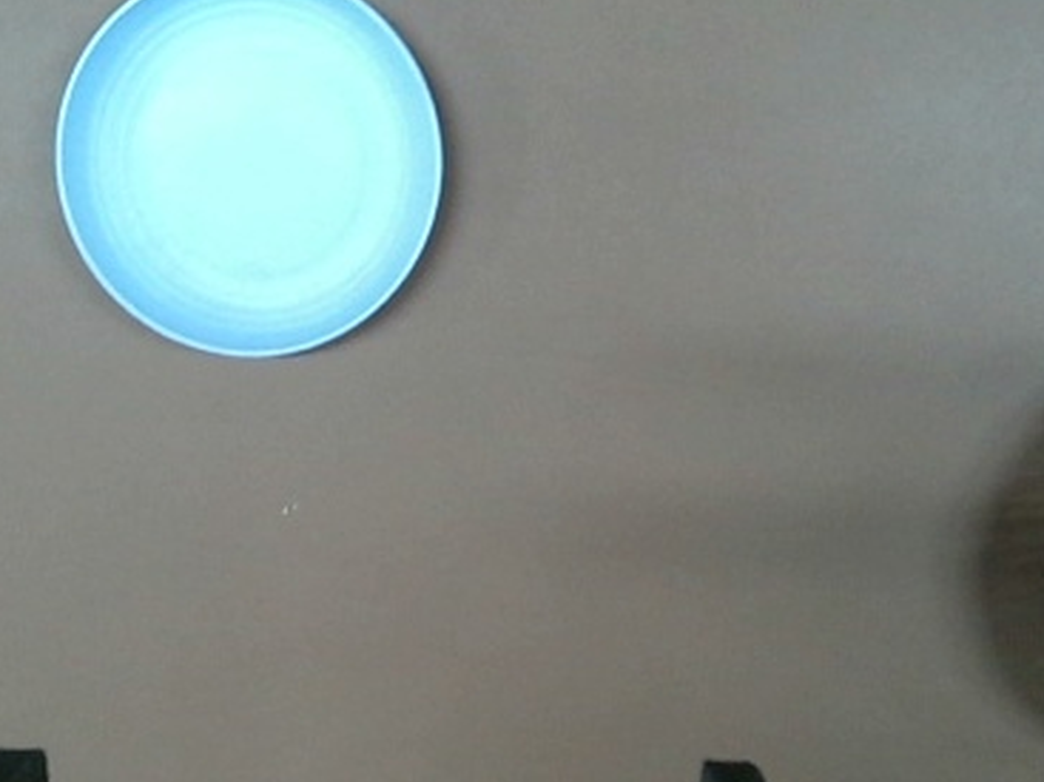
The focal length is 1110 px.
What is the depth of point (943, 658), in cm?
63.0
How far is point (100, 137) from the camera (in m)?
0.575
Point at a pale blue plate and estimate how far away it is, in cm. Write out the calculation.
Location: (248, 160)
Endpoints: (55, 159), (445, 159)
Size in pixels = 445 - 55 = 390 px
Physical size: about 20.2 cm
Distance from the camera = focal length * physical size / size in pixels = 1110 * 20.2 / 390 = 57.5 cm
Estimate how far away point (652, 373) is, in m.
0.604
